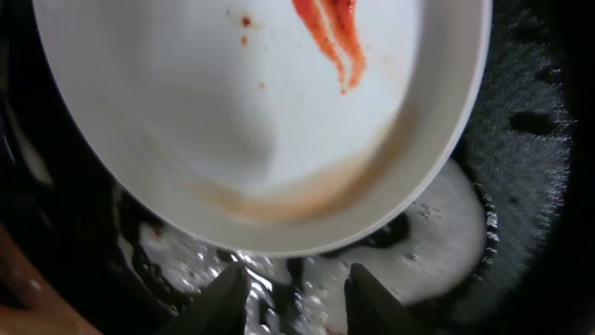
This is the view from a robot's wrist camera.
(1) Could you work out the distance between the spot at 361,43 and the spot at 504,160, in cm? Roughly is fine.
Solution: 8 centimeters or so.
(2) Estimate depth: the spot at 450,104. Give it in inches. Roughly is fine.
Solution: I'd estimate 5 inches.
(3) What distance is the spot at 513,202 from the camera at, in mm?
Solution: Roughly 128 millimeters from the viewpoint.
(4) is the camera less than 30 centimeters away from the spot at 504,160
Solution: Yes.
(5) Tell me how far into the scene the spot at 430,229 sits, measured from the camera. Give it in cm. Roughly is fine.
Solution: 14 centimeters.
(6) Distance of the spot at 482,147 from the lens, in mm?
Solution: Depth: 123 millimeters.
